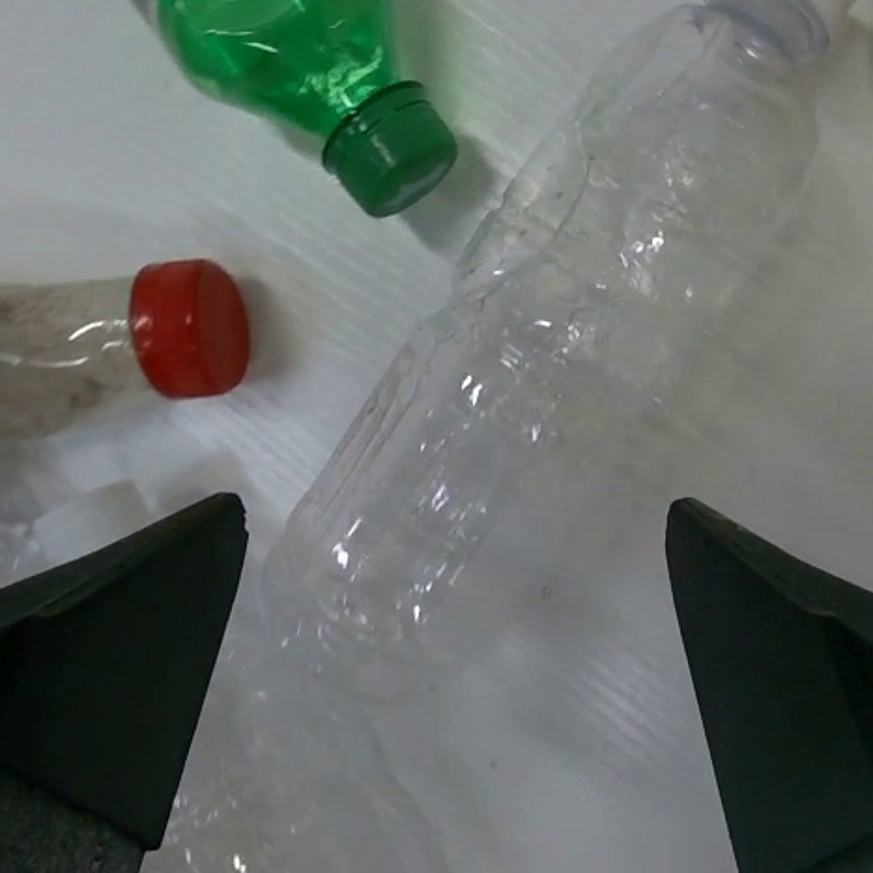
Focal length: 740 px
Which vertical edge of the picture, left or right, is furthest from the green plastic bottle at (296, 49)?

right

To close the gap between the white cap at (92, 522) and the green plastic bottle at (296, 49) by moving only the white cap at (92, 522), which way should the arm slide it in the image, left or right?

right

If only the right half of the picture were kept, would the white cap at (92, 522) be cropped out?

yes

